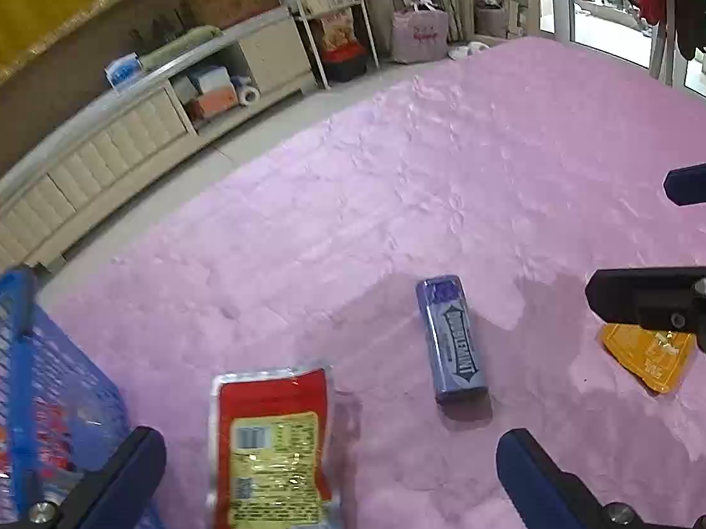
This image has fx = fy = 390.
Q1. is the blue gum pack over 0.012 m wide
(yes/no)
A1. Yes.

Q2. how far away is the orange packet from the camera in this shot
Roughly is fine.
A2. 0.18 m.

